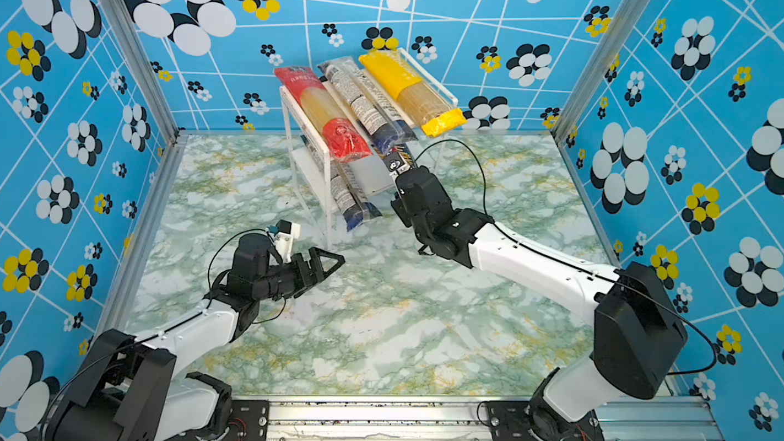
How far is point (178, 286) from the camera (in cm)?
92.4
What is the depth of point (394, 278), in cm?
93.7
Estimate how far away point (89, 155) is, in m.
0.88
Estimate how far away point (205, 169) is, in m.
1.14
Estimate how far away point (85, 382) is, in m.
0.44
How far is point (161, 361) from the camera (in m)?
0.44
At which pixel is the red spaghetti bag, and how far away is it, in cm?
(344, 141), 68.3 cm
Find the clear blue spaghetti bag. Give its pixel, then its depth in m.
(346, 79), 0.813 m
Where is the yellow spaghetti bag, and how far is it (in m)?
(421, 95), 0.780 m
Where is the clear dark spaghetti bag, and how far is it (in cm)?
(349, 193), 84.6 cm
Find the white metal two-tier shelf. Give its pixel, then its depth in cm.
(307, 167), 89.3 cm
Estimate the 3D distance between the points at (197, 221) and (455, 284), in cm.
65.1
